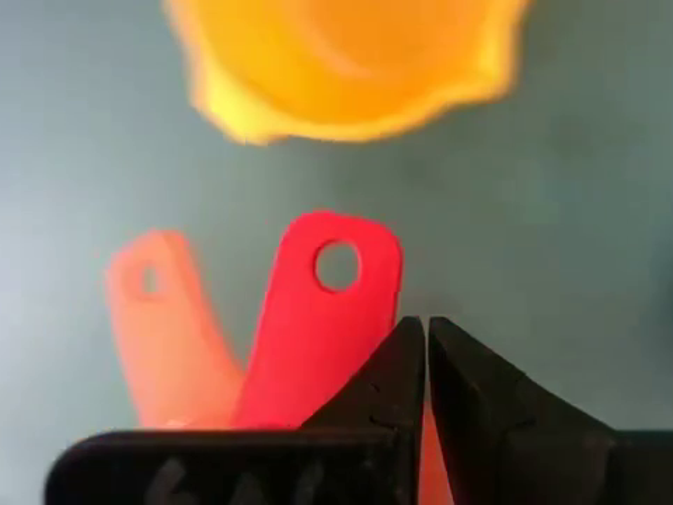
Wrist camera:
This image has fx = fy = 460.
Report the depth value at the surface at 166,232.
174 millimetres
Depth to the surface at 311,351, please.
112 millimetres
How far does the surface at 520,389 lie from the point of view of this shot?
66 millimetres
